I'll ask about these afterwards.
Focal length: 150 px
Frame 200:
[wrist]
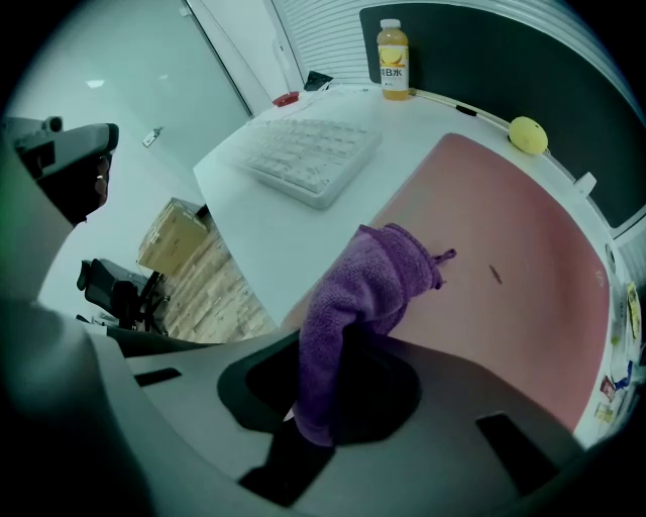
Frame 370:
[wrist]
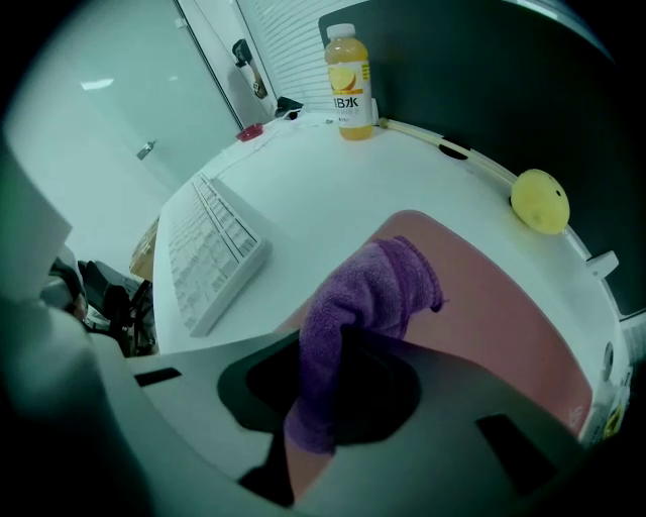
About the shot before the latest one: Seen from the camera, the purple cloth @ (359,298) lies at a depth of 7 centimetres.
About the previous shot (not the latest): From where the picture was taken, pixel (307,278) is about 14 centimetres away.
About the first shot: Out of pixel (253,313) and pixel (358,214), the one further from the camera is pixel (253,313).
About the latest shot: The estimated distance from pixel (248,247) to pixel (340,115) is 26 centimetres.
